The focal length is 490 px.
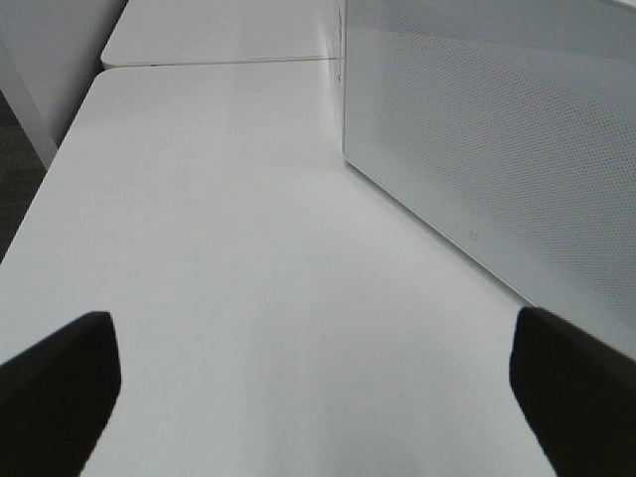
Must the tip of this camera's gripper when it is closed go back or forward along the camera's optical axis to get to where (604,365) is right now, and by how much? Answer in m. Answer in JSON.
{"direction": "back", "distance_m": 0.031}

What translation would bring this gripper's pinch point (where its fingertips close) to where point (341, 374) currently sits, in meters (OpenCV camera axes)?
(0.020, 0.091, 0.263)

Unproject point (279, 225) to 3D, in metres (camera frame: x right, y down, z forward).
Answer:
(-0.037, 0.008, 0.496)

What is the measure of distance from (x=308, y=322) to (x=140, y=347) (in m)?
0.141

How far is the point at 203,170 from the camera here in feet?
1.841

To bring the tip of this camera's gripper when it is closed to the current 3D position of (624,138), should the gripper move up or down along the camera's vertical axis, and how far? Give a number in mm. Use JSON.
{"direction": "up", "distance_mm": 77}

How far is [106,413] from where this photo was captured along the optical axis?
4.51 inches

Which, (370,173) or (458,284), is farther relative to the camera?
(370,173)

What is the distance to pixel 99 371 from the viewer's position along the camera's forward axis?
0.362 feet

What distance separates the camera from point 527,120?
1.098 feet

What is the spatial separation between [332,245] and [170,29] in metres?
0.532

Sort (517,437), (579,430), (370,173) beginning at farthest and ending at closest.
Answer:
(370,173) > (517,437) > (579,430)

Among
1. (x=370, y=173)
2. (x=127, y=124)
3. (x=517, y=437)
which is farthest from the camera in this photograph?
(x=127, y=124)

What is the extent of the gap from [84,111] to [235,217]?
30.3cm

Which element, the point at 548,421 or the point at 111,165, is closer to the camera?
the point at 548,421

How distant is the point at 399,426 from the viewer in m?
0.355

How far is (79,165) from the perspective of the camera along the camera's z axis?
581 mm

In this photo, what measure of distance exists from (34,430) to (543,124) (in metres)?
0.326

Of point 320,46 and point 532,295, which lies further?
point 320,46

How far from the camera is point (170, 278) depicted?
45.8 cm

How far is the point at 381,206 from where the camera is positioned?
1.658ft

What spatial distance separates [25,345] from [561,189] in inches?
17.34

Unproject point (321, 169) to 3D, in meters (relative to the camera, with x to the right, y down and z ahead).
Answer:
(0.006, -0.053, 0.550)

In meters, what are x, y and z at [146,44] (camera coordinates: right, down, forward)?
(-0.265, -0.270, 0.774)

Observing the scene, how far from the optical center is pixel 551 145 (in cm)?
32.8

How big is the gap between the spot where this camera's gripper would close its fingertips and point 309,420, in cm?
26.8

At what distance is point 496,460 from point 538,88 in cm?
24.9
